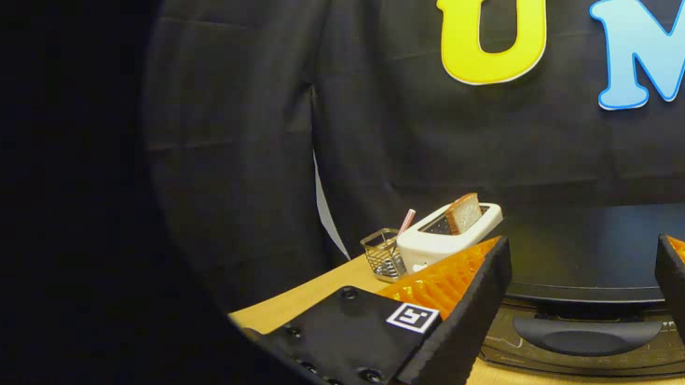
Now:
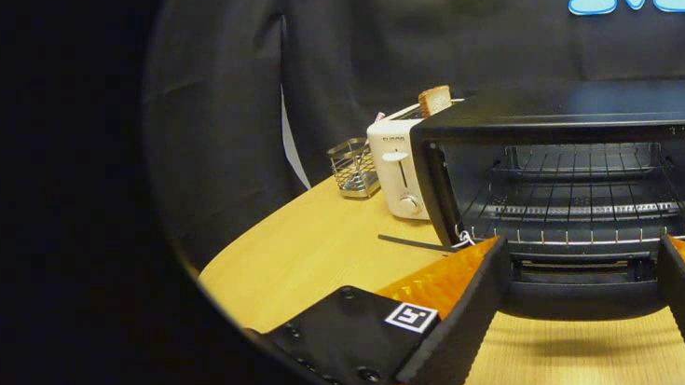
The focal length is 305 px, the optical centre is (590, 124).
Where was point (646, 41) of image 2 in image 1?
[681, 136]
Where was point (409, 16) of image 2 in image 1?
[438, 104]
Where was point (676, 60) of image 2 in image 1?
out of view
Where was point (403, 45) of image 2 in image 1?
[432, 135]
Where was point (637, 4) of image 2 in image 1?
[670, 95]
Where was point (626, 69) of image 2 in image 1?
[661, 164]
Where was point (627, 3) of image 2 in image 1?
[660, 94]
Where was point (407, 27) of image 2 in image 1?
[436, 117]
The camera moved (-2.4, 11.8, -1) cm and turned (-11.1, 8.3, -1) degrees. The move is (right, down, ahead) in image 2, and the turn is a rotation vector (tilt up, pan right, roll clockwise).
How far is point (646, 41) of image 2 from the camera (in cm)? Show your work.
Same point in image 1: (681, 136)
Lens distortion: too large to triangulate
Depth by eye ≈ 67.3 cm
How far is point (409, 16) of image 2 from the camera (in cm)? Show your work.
Same point in image 1: (438, 104)
Lens distortion: too large to triangulate
Depth by eye ≈ 60.7 cm
